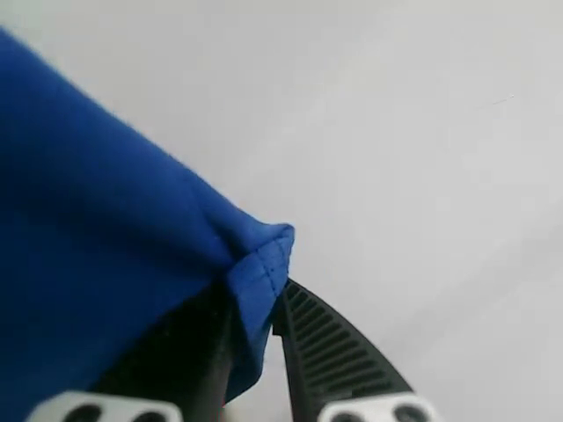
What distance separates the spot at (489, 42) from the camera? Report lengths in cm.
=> 45.4 centimetres
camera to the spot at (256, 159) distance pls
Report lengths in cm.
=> 52.9 centimetres
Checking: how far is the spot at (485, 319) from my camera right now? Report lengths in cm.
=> 49.1 centimetres
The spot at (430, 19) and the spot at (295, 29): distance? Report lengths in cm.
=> 16.1 centimetres
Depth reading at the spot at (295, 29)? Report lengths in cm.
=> 49.3 centimetres
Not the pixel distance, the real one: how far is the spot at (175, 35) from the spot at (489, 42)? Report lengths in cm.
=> 38.2 centimetres
